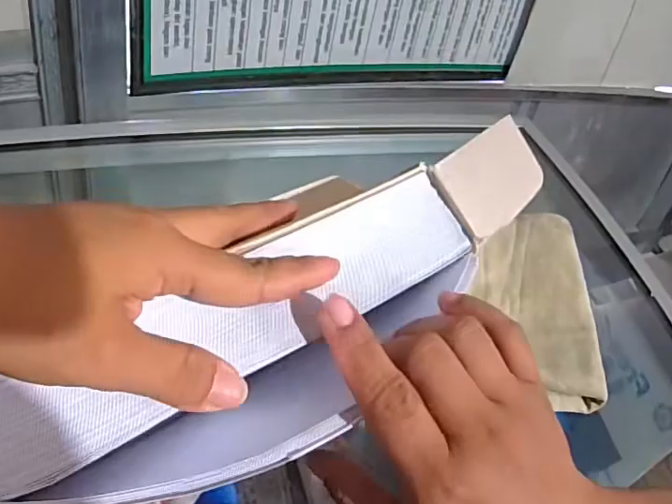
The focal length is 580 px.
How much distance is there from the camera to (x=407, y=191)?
26.5 cm

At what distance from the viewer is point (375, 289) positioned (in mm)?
238

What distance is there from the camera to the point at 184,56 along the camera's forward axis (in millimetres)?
1033

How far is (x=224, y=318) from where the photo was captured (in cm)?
19.8

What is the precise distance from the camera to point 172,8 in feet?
3.099

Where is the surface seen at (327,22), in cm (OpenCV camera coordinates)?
(-0.2, -45.7, 110.2)

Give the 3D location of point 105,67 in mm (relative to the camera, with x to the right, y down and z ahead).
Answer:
(-405, -337, 942)

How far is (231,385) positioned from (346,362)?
0.041m

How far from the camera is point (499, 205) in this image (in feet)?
0.882

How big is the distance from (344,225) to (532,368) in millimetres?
98

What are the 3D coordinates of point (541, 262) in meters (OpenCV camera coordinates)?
(0.151, 0.009, 0.401)

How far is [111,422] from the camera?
16.4cm

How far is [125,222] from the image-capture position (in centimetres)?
16.5

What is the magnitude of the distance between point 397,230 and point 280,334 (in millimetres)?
80

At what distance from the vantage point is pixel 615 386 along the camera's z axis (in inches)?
19.00

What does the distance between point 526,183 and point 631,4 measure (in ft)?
4.690
